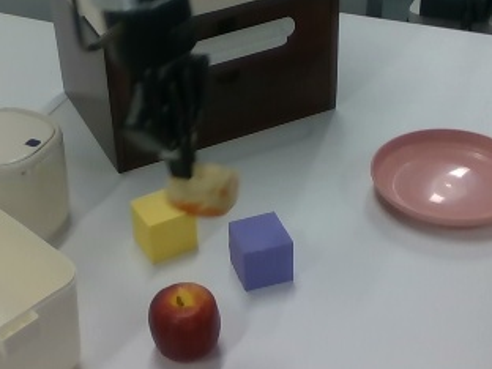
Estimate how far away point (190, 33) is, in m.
0.791
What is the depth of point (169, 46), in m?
0.780
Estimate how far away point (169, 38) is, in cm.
77.7
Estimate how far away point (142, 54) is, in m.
0.782
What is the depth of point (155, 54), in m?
0.781
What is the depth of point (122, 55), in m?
0.794
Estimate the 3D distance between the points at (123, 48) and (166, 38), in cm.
3.7
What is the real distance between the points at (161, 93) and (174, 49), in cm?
4.6
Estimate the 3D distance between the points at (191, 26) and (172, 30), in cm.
2.4
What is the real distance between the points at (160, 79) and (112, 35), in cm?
5.5
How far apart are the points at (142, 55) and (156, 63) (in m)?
0.013
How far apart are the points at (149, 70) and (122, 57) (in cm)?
2.5
